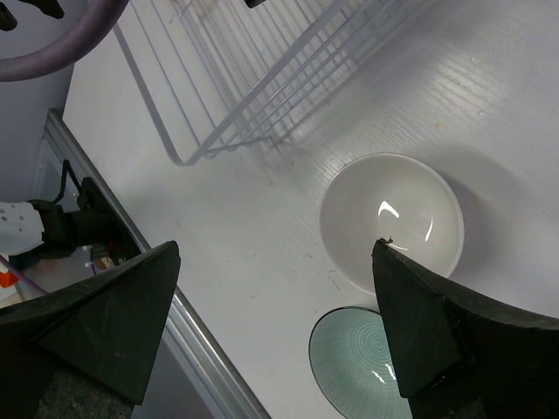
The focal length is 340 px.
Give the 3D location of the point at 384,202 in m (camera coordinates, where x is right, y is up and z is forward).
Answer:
(0.093, 0.005, 0.326)

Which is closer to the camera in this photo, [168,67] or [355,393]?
[355,393]

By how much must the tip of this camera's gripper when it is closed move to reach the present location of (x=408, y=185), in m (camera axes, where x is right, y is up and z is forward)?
(0.115, 0.039, 0.161)

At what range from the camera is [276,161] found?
394mm

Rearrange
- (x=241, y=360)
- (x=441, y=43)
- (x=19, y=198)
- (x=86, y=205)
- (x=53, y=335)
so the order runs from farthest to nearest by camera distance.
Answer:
1. (x=19, y=198)
2. (x=86, y=205)
3. (x=241, y=360)
4. (x=441, y=43)
5. (x=53, y=335)

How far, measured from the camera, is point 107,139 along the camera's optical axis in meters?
0.60

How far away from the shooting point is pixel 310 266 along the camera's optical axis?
385 millimetres

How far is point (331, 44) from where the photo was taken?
0.34m

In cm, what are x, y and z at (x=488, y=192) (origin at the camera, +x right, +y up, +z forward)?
(16.3, 1.2, 27.5)

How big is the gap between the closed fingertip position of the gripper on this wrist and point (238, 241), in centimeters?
30.2

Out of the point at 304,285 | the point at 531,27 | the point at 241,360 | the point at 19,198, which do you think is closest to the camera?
the point at 531,27

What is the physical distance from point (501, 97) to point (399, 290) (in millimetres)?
228

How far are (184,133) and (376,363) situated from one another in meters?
0.37

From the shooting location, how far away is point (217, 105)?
435 millimetres

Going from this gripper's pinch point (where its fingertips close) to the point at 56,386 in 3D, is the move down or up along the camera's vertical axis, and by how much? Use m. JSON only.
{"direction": "down", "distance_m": 0.019}

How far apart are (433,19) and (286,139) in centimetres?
17.6

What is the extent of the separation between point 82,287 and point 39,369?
30mm

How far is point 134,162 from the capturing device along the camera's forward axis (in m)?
0.56

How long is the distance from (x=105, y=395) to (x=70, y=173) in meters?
0.71

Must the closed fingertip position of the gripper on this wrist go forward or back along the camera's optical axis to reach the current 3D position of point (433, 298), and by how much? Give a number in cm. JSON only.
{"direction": "back", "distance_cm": 6.3}

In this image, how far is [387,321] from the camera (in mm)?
125

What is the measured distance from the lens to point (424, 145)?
0.984 feet

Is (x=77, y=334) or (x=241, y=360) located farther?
(x=241, y=360)

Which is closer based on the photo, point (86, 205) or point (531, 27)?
point (531, 27)

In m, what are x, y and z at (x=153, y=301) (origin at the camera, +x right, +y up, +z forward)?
(-0.047, -0.033, 0.121)

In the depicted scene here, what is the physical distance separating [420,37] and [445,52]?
2.5 centimetres

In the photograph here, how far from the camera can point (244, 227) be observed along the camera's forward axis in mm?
435
